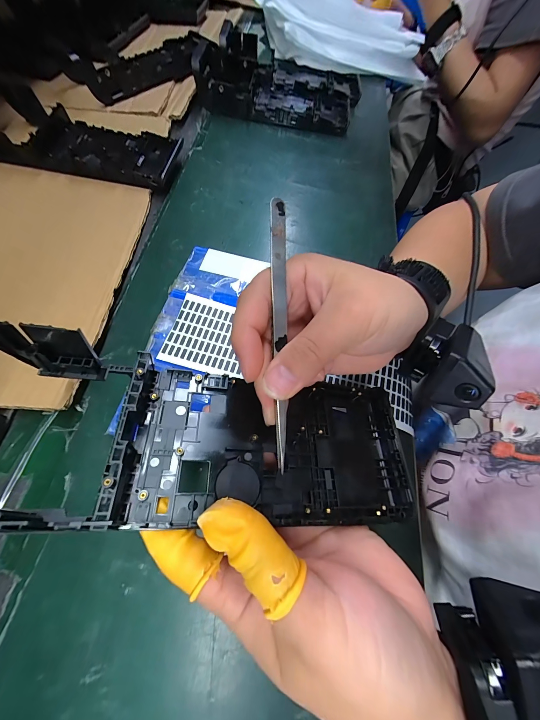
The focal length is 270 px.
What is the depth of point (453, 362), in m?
0.15
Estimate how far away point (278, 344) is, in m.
0.13
